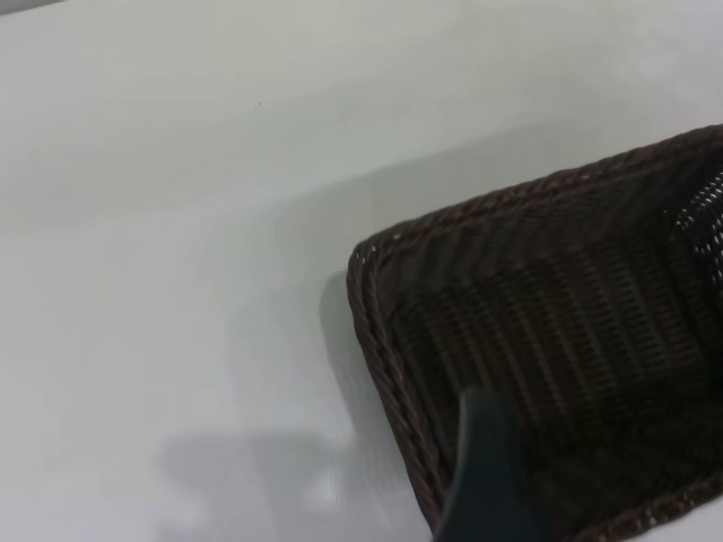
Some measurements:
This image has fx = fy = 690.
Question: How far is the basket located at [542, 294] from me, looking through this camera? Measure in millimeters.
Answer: 490 mm

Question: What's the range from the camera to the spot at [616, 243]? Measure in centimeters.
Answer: 50.6 cm

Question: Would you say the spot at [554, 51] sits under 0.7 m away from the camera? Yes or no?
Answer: yes

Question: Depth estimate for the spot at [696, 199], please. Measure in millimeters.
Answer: 492 mm

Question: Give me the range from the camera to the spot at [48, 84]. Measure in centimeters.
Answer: 49.4 cm

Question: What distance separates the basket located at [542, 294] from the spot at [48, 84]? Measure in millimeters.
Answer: 380 mm

